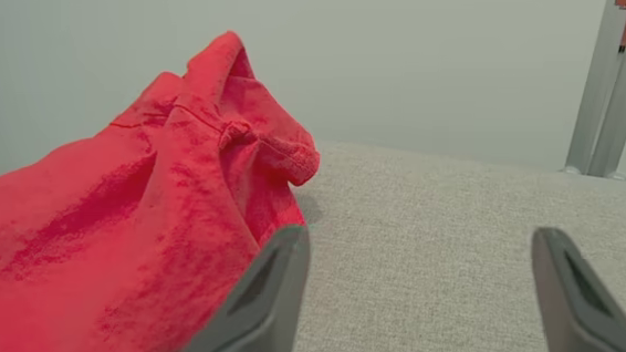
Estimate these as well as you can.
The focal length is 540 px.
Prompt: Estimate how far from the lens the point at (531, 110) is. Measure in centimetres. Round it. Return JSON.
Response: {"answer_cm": 73}

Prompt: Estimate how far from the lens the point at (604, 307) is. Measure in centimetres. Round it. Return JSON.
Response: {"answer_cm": 8}

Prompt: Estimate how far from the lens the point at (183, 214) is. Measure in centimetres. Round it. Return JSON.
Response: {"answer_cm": 25}

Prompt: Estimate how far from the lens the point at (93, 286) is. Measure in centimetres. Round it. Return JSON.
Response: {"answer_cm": 25}

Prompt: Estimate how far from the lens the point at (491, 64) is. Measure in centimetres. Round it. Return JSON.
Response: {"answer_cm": 72}

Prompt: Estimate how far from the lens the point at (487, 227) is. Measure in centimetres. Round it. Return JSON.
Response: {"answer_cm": 35}

